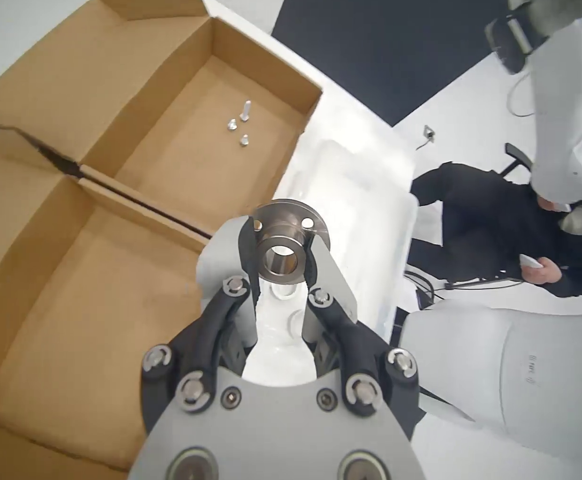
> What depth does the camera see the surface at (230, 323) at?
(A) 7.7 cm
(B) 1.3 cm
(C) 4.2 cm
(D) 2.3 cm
(A)
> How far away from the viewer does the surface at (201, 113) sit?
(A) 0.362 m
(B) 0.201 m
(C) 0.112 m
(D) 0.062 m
(A)
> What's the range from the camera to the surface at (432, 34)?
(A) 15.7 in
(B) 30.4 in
(B)
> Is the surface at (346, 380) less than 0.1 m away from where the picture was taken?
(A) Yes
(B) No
(A)
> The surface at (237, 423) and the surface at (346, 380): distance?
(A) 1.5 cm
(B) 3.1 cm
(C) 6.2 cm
(B)
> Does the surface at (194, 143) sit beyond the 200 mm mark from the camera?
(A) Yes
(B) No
(A)
